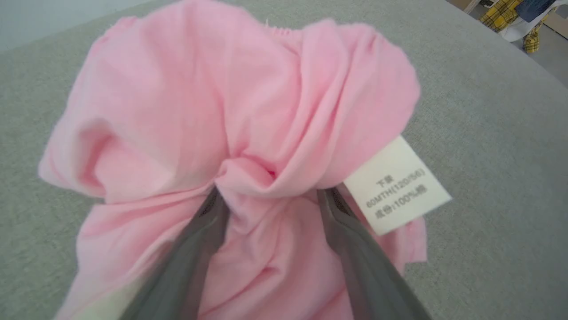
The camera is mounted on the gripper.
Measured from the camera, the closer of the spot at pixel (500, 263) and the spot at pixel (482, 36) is the spot at pixel (500, 263).
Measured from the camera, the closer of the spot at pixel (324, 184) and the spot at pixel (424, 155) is the spot at pixel (324, 184).
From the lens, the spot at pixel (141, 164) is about 8.3 cm away.
